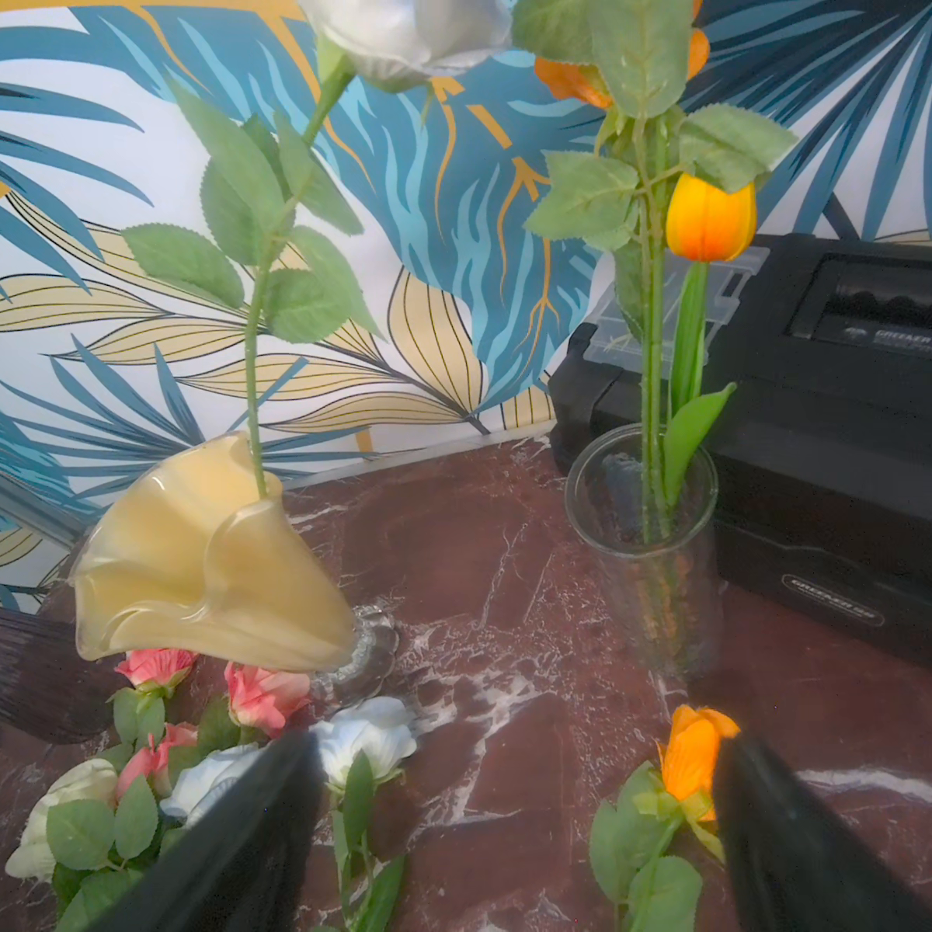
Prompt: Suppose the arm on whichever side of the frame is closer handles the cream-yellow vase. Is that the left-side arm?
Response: yes

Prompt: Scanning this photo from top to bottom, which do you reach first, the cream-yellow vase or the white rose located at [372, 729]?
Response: the cream-yellow vase

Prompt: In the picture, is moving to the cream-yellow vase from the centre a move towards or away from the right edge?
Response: away from

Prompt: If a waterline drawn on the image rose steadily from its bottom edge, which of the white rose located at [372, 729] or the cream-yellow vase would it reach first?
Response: the white rose

